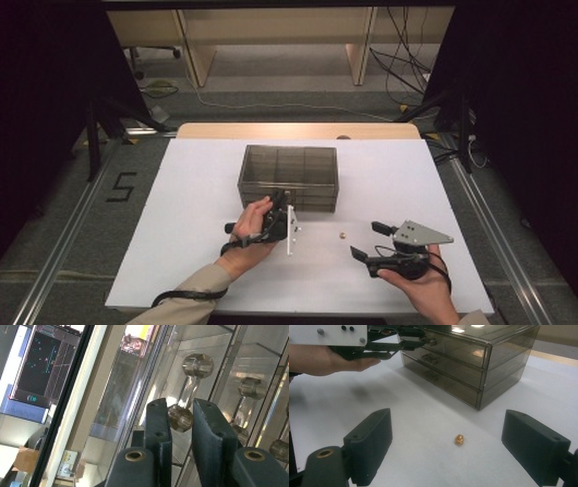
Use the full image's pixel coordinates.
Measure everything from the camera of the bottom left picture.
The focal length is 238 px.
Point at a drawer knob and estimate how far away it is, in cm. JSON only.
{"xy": [180, 417], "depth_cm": 9.7}
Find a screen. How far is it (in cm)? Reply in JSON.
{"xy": [41, 358], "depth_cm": 155.9}
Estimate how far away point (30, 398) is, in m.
1.558
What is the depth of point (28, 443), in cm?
294.5
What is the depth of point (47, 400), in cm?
157.9
